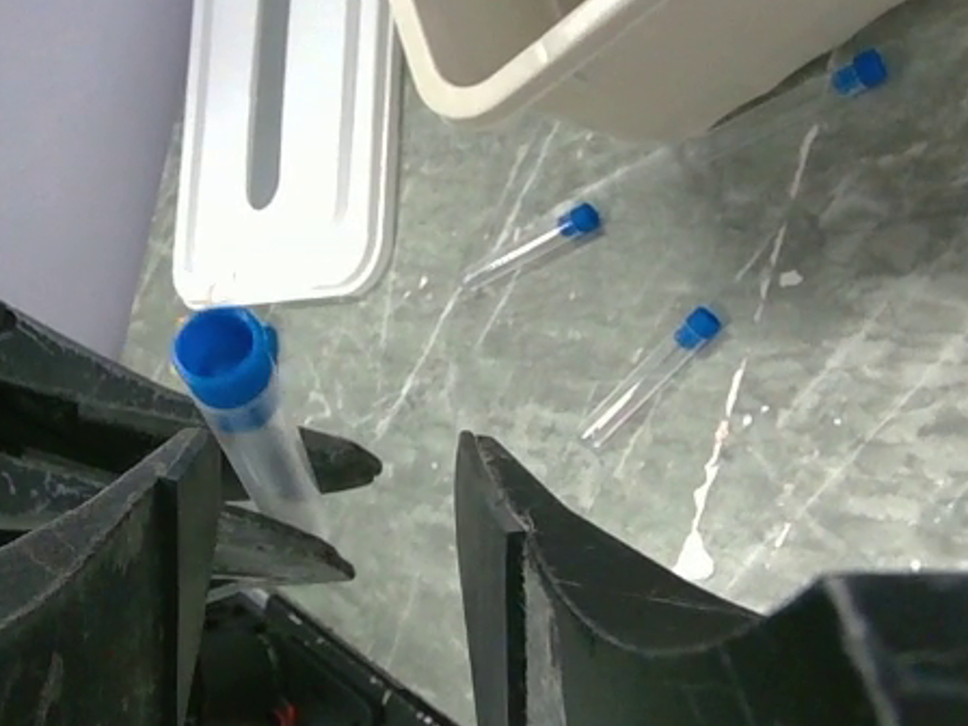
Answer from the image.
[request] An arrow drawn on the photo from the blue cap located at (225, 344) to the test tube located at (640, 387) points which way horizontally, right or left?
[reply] right
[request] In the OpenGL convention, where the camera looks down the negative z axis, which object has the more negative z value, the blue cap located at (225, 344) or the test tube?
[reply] the test tube
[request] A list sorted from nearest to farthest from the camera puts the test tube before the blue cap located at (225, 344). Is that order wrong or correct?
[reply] wrong
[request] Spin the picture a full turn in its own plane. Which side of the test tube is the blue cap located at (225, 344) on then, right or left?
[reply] left
